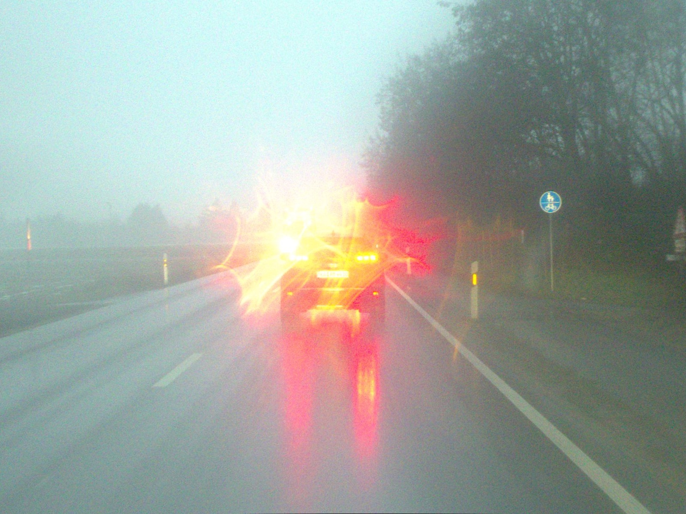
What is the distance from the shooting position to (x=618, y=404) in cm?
1432

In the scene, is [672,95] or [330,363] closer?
[330,363]

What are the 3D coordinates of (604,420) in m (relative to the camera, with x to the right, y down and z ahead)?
(2.28, 1.41, 12.77)

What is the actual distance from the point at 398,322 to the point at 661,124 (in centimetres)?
2388

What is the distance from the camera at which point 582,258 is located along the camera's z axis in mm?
41110

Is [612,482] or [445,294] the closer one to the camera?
[612,482]

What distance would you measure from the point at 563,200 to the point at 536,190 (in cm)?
82

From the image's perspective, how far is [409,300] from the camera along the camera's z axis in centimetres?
2341

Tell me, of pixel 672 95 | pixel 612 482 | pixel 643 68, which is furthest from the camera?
pixel 643 68

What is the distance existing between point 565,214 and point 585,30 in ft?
30.8

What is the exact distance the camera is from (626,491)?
8632 mm

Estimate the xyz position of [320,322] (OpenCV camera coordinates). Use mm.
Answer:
(-351, 1037, 23380)

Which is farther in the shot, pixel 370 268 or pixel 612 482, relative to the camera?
pixel 370 268

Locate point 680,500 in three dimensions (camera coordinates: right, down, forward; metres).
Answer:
(2.06, 1.48, 8.95)

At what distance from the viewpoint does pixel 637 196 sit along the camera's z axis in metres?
46.0

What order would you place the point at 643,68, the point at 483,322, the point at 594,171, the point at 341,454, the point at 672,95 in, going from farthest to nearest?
the point at 643,68 → the point at 672,95 → the point at 594,171 → the point at 483,322 → the point at 341,454

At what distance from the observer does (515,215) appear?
41.4m

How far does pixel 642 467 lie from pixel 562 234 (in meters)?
31.5

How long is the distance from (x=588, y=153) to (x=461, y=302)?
23119mm

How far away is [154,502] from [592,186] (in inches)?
1328

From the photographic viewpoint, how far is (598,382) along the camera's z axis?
54.7 feet

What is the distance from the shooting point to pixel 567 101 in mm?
48863

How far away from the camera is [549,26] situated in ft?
158
